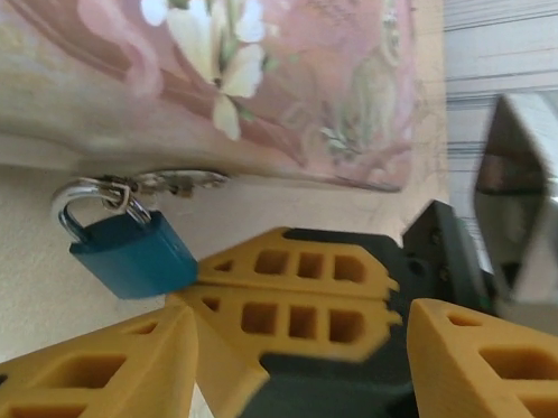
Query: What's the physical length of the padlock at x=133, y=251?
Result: 4.0 cm.
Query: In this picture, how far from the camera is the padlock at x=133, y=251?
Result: 10.7 cm.
